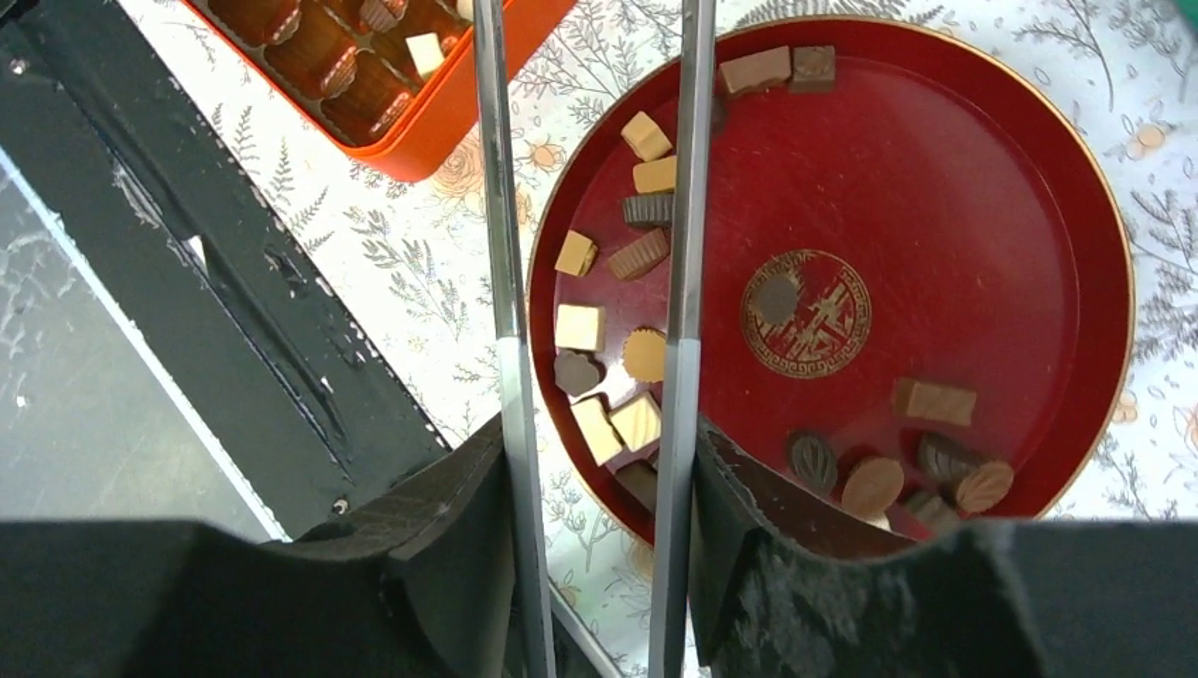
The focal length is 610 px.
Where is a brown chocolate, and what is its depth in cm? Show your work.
Location: (813, 60)
Edges: (811, 47), (811, 92)
Size in the image = 92 − 47 = 45 px
Physical size ≈ 2.2 cm
Distance = focal length × physical size / size in the image = 610 × 2.2 / 45 = 29.8 cm
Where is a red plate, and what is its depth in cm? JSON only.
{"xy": [913, 182], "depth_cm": 32.6}
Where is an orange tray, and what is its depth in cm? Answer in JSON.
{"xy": [410, 126], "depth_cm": 30.8}
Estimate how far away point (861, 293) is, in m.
0.33
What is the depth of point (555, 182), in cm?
32.5
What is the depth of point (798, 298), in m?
0.33
